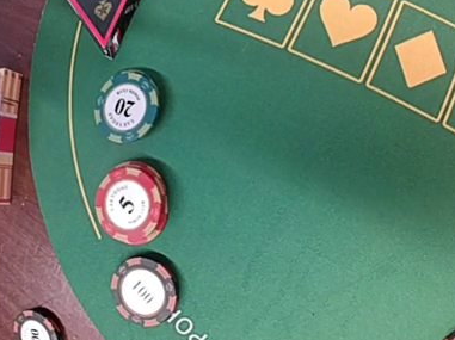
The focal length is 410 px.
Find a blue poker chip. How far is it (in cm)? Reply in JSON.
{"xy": [125, 111], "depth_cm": 21.9}
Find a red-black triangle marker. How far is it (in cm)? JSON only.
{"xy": [104, 0], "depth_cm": 22.8}
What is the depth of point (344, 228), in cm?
19.5
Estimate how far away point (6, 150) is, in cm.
24.9
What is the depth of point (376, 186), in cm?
19.1
